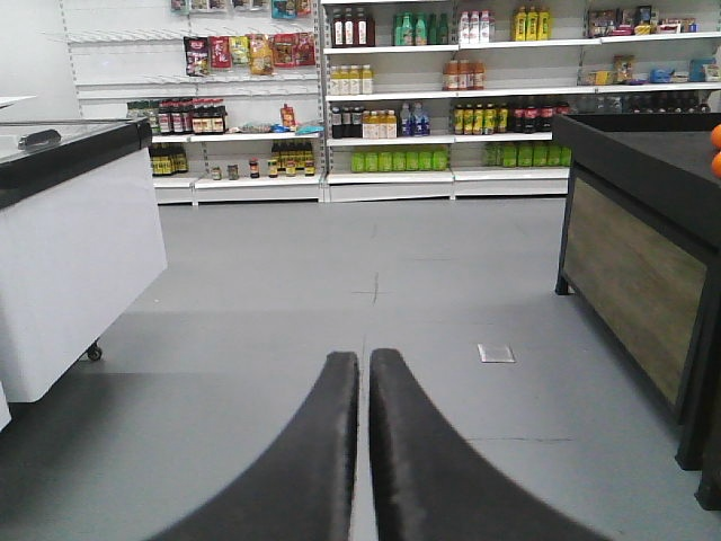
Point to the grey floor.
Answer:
(372, 259)

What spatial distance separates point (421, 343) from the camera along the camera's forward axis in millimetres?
2051

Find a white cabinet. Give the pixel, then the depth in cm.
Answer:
(68,248), 135.1 cm

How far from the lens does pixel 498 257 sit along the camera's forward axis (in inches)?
111.62

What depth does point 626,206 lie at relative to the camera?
1655 millimetres

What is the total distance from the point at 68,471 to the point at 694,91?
421.8cm

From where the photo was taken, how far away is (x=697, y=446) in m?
1.36

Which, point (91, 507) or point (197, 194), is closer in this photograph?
point (91, 507)

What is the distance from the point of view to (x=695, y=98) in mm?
3838

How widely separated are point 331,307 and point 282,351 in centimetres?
39.6

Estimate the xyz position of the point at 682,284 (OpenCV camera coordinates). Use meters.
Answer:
(0.801, 0.078, 1.381)

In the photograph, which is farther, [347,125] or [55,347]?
[347,125]

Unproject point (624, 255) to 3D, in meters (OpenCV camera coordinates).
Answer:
(0.823, 0.007, 1.721)

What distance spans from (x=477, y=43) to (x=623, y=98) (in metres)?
1.11

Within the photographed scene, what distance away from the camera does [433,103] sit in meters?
4.03

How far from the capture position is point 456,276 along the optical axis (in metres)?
2.62

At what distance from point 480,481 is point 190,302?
249.2 cm

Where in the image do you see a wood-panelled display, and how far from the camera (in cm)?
(631, 271), 167.0 cm

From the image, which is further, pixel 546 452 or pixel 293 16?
pixel 293 16

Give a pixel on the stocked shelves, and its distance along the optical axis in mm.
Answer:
(451,113), 4040 mm

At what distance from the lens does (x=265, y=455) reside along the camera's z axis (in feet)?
0.25
